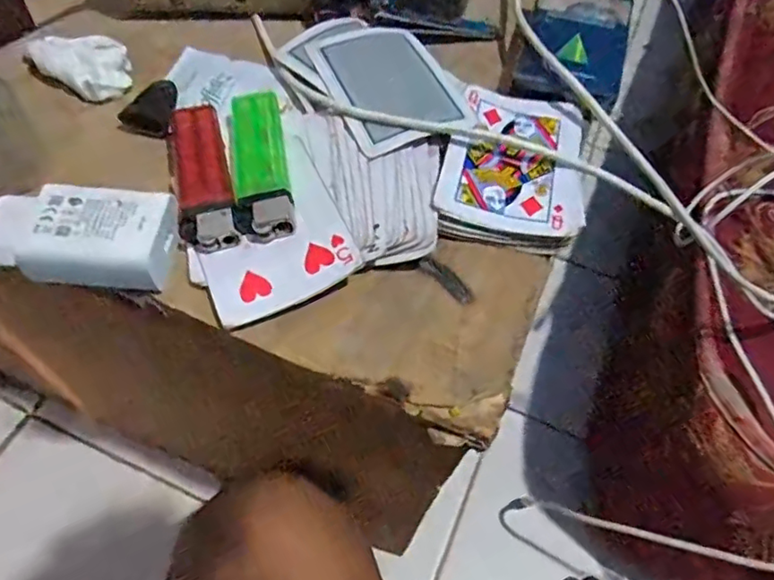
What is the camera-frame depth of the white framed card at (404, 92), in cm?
29.7
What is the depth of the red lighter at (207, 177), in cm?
26.0
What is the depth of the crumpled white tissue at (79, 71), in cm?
30.4
